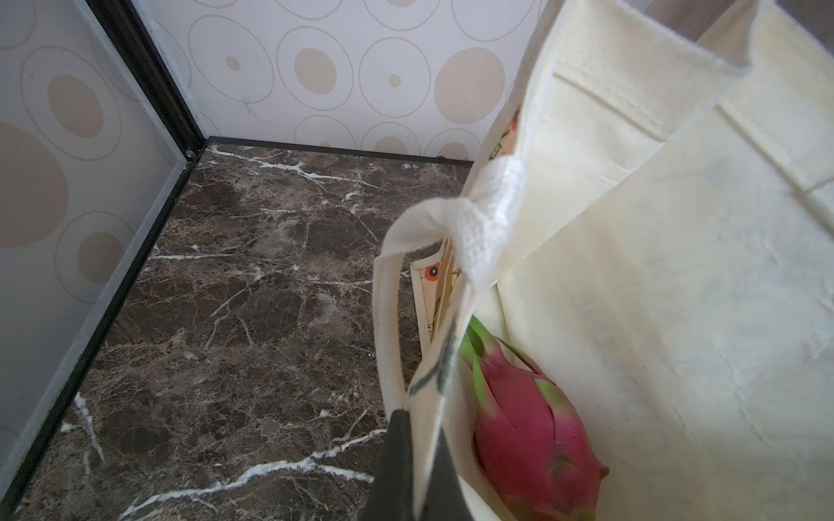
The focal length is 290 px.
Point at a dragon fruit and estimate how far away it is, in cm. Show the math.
Pixel: (543, 469)
Edge pixels: (474, 450), (567, 399)
Size in pixels = sqrt((567 - 474)^2 + (450 - 399)^2) = 106 px
Actual size ≈ 8.0 cm
Depth = focal length * actual size / size in pixels = 290 * 8.0 / 106 = 21.9 cm
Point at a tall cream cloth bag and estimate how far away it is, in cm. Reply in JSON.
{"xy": [656, 279], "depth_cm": 18.9}
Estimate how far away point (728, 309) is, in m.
0.17
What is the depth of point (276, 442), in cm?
27.0
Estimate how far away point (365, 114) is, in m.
0.46
